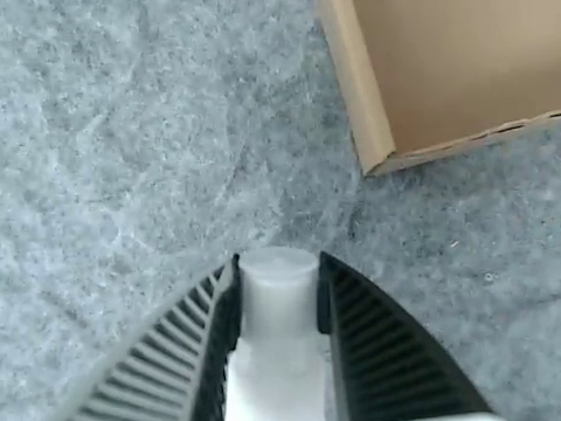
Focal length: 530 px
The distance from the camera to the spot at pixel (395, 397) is 88 millimetres.
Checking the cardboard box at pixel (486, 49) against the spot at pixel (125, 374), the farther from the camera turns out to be the cardboard box at pixel (486, 49).
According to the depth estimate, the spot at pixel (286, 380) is 130 millimetres from the camera.
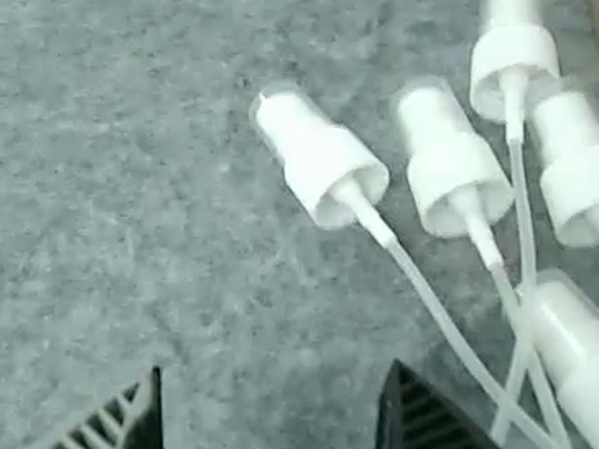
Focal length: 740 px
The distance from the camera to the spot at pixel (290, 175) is 188 millimetres.
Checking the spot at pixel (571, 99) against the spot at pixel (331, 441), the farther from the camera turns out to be the spot at pixel (571, 99).
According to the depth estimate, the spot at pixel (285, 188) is 190 millimetres from the camera.
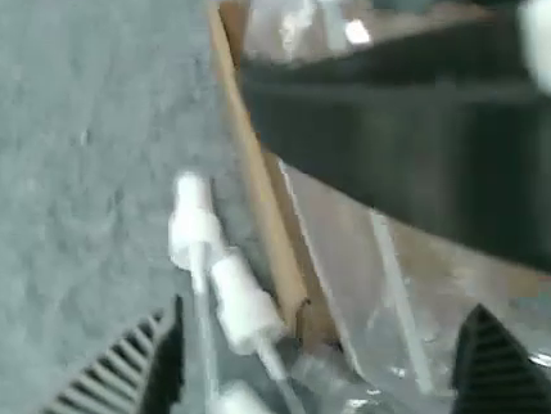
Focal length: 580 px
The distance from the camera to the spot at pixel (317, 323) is 219 millimetres.
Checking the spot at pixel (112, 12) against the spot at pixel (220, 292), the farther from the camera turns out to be the spot at pixel (112, 12).
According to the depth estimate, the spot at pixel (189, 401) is 225 millimetres from the camera.
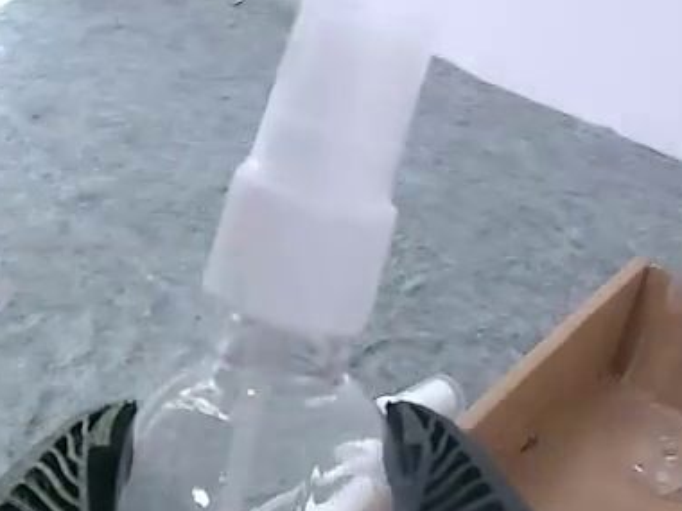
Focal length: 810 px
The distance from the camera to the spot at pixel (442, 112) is 526 millimetres.
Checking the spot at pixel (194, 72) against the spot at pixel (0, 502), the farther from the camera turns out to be the spot at pixel (194, 72).
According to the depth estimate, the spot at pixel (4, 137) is 421 millimetres from the camera.
